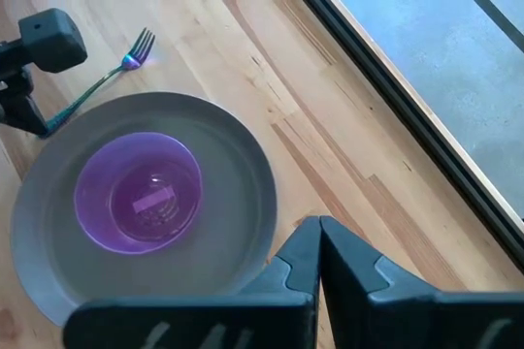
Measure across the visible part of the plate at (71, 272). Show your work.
Real span ≈ 26.9 cm
Edges: (12, 226), (273, 176)
Span in pixels = √((273 − 12)² + (226 − 176)²) = 266 px
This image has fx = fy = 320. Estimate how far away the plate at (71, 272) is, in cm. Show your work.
Distance = focal length × real span ÷ span in pixels = 320 × 26.9 ÷ 266 = 32.4 cm
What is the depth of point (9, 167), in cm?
34.2
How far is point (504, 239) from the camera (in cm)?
36.2
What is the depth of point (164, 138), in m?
0.358
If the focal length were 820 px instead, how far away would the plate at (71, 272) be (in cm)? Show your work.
Distance = focal length × real span ÷ span in pixels = 820 × 26.9 ÷ 266 = 82.9 cm
